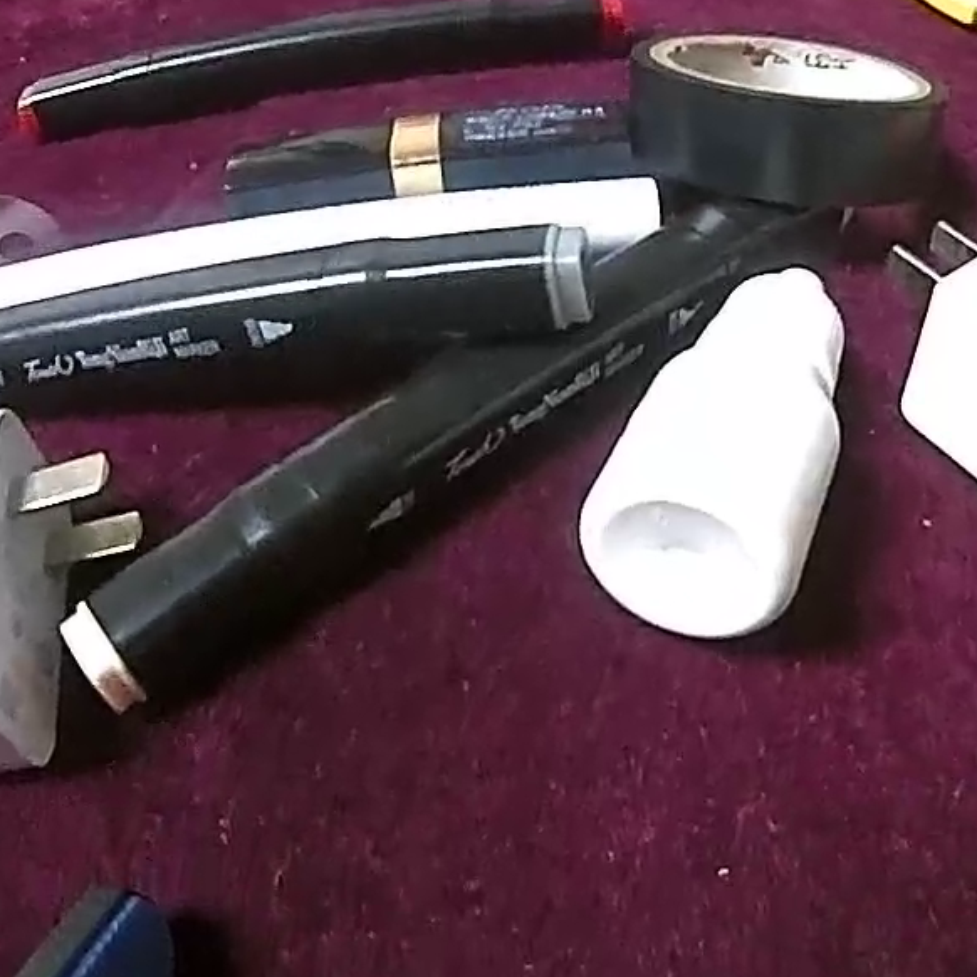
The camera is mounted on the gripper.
Input: If the gripper fingers can only open to 4 cm, is the white bottle too wide to fit between them?
Output: no
Input: Please say which way the white bottle must be moved horizontally for it to be centred in this photo.
Output: left
